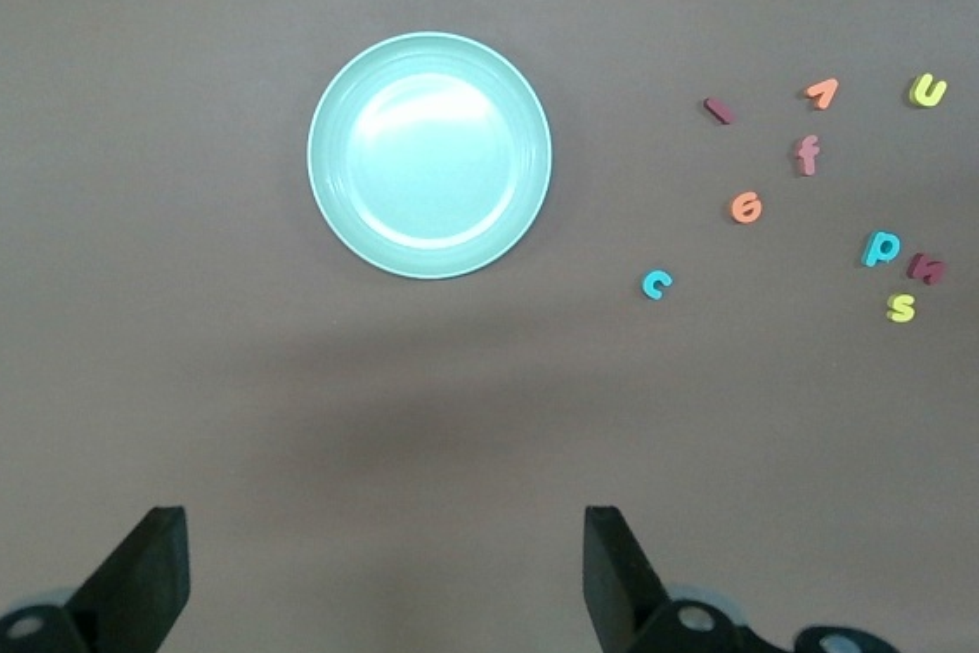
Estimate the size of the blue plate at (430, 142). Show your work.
Physical size ≈ 19.7 cm
Edges: (429, 33), (429, 278)
Size in the image = 278 − 33 = 245 px
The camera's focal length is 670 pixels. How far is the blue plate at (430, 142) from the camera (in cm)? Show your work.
Distance from the camera = focal length × physical size ÷ size in the image = 670 × 19.7 ÷ 245 = 53.9 cm
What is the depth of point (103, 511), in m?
0.610
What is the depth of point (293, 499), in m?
0.610
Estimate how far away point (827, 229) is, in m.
0.582
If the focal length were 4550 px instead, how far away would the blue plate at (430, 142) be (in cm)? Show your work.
Distance from the camera = focal length × physical size ÷ size in the image = 4550 × 19.7 ÷ 245 = 365.9 cm
